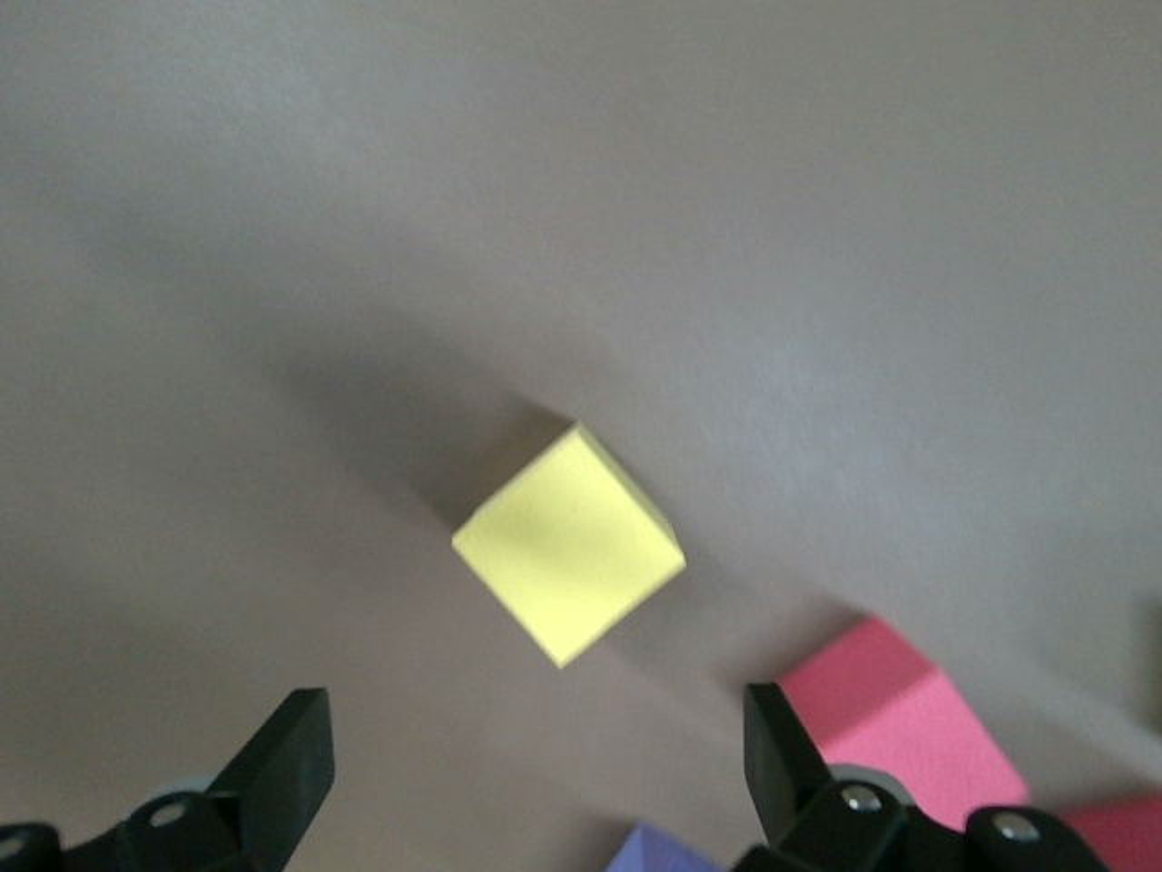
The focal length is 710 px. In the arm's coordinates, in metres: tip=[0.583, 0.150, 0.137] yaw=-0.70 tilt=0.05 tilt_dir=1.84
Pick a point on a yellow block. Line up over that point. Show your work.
Yellow block: at (571, 545)
Spot straight below the gripper: (560, 594)
Error right in the image ≈ 0.004 m
Error up in the image ≈ 0.017 m
Image right, in the arm's axes = (cos(yaw), sin(yaw)) = (cos(-0.70), sin(-0.70)) = (0.765, -0.644)
Image up, in the arm's axes = (-sin(yaw), cos(yaw)) = (0.644, 0.765)
Move = error right × image right + error up × image up = 0.004 × (0.765, -0.644) + 0.017 × (0.644, 0.765) = (0.014, 0.010) m
New position = tip + move = (0.583, 0.150) + (0.014, 0.010) = (0.597, 0.160) m
Length of the move = √(0.014² + 0.010²) = 0.017 m
Lined up to begin with (within 0.02 m)? 0.017 < 0.02, so yes
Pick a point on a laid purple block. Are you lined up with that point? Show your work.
Laid purple block: at (647, 843)
Spot straight below the gripper: (560, 594)
Error right in the image ≈ 0.032 m
Error up in the image ≈ -0.128 m
Image right, in the arm's axes = (cos(yaw), sin(yaw)) = (cos(-0.70), sin(-0.70)) = (0.765, -0.644)
Image up, in the arm's axes = (-sin(yaw), cos(yaw)) = (0.644, 0.765)
Move = error right × image right + error up × image up = 0.032 × (0.765, -0.644) + (-0.128) × (0.644, 0.765) = (-0.058, -0.119) m
New position = tip + move = (0.583, 0.150) + (-0.058, -0.119) = (0.525, 0.031) m
Length of the move = √((-0.058)² + (-0.119)²) = 0.132 m
Lined up (within 0.02 m)? 0.132 ≥ 0.02, so no
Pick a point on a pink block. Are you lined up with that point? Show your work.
Pink block: at (877, 707)
Spot straight below the gripper: (560, 594)
Error right in the image ≈ 0.114 m
Error up in the image ≈ -0.047 m
Image right, in the arm's axes = (cos(yaw), sin(yaw)) = (cos(-0.70), sin(-0.70)) = (0.765, -0.644)
Image up, in the arm's axes = (-sin(yaw), cos(yaw)) = (0.644, 0.765)
Move = error right × image right + error up × image up = 0.114 × (0.765, -0.644) + (-0.047) × (0.644, 0.765) = (0.057, -0.109) m
New position = tip + move = (0.583, 0.150) + (0.057, -0.109) = (0.640, 0.041) m
Length of the move = √(0.057² + (-0.109)²) = 0.123 m
Lined up (within 0.02 m)? 0.123 ≥ 0.02, so no
